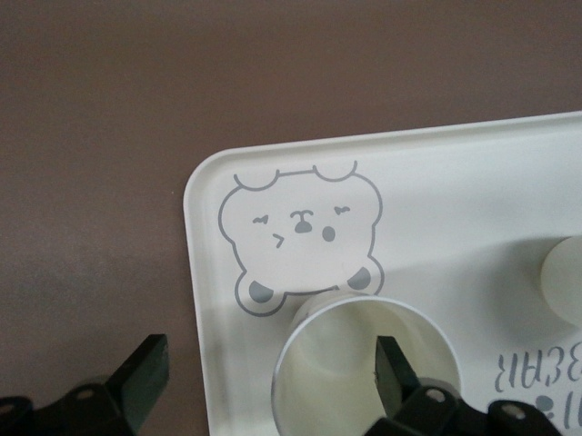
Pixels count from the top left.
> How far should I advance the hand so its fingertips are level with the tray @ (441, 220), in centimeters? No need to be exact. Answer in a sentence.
The forward distance from the fingertips along the gripper's axis to the tray @ (441, 220) is 7cm.
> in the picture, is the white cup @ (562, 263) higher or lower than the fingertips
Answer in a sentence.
The white cup @ (562, 263) is higher in the picture.
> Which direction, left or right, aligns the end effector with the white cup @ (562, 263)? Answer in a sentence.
To reach the white cup @ (562, 263), the hand has to go right.
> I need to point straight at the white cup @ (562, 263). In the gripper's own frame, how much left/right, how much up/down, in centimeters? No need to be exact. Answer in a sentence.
The sideways and vertical offset from the gripper's axis to the white cup @ (562, 263) is 17cm right and 3cm up.
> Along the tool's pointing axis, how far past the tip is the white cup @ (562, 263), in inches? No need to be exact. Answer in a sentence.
The axial distance from the jaws to the white cup @ (562, 263) is 2in.
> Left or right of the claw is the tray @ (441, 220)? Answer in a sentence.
Measured against the claw, the tray @ (441, 220) lies right.
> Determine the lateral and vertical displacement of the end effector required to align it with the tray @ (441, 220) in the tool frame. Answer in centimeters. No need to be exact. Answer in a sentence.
Aligning the claw with the tray @ (441, 220) in the gripper's frame takes 11cm right and 6cm up.
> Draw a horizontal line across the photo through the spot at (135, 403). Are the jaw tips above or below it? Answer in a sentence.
In the photo, the jaw tips are above the spot at (135, 403).
